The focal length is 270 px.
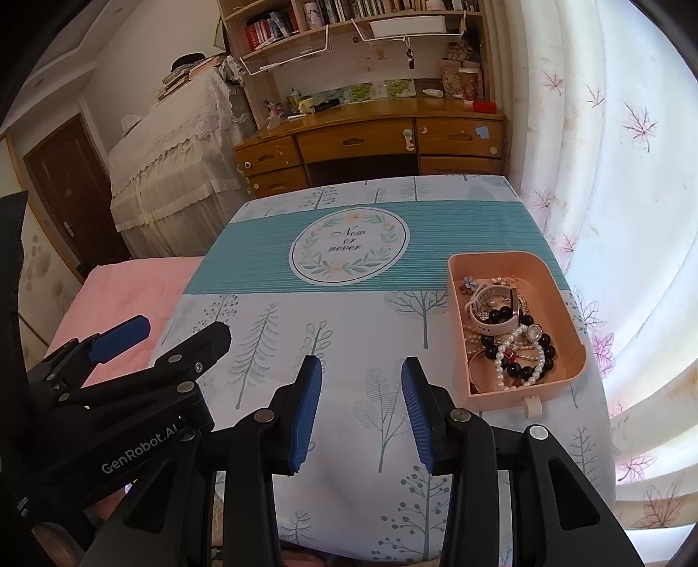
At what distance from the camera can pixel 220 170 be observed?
111.0 cm

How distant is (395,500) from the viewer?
19.0cm

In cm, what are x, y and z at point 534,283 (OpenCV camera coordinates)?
(23.1, -2.2, 30.0)

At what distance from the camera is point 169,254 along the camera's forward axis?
5.178 feet

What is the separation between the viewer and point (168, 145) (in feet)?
3.466

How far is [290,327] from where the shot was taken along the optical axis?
13.57 inches

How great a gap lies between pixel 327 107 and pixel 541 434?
5.199 feet

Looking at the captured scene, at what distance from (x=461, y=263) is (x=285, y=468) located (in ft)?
1.006

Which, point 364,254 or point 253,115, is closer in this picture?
point 364,254

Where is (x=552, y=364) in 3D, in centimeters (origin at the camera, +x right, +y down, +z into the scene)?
(20.1, 6.7, 22.0)

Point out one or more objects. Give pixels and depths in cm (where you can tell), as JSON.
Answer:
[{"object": "pearl bracelet", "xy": [541, 362]}, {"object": "tablecloth-covered table", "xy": [349, 314], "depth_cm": 34.0}, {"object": "pink tray", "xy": [563, 305], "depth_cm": 23.0}, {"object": "small flower brooch", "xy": [469, 281], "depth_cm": 31.4}, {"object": "white watch strap", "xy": [484, 301], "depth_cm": 29.5}]

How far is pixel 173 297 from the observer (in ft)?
2.213

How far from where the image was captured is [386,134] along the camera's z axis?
0.884 m

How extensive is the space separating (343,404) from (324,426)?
0.031 m

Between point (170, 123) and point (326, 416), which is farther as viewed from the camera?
point (170, 123)

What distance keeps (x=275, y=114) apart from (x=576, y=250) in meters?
1.407

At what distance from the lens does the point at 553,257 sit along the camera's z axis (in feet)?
1.078

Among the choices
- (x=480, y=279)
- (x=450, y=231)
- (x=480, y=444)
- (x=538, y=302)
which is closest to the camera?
(x=480, y=444)
